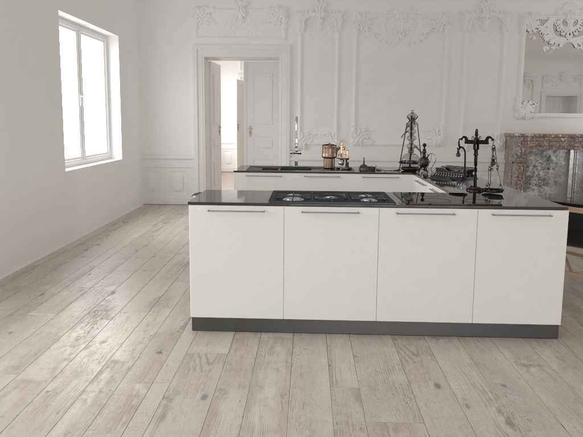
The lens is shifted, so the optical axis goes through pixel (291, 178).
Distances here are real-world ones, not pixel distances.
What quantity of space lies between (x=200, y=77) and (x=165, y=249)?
354 centimetres

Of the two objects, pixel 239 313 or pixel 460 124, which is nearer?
pixel 239 313

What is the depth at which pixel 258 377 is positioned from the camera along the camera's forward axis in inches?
110

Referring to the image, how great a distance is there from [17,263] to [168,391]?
9.50 feet

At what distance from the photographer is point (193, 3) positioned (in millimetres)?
7992

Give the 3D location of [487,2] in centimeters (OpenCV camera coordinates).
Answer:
(304, -273, 781)

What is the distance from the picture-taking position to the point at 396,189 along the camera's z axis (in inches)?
208

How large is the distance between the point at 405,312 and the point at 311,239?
795 mm

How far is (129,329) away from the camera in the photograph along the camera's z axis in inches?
135

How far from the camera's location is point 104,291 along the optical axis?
417 centimetres

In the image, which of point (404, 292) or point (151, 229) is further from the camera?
point (151, 229)

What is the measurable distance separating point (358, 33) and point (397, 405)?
6426 mm

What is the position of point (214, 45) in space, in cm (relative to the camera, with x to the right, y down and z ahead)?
(-122, -211, 801)

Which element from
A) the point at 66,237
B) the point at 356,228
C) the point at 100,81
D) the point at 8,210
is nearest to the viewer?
the point at 356,228

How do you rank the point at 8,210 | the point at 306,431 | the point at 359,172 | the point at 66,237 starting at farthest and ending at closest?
the point at 66,237
the point at 359,172
the point at 8,210
the point at 306,431

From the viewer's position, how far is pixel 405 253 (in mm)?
3289

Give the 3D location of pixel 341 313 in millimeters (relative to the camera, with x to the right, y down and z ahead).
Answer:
(336, 899, 3351)

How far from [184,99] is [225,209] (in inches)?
207

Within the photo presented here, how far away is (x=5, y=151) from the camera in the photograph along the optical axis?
456cm

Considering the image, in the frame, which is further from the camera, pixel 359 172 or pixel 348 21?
pixel 348 21

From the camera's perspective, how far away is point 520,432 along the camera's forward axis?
233cm

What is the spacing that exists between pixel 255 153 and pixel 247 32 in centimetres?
206

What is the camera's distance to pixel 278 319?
338 cm
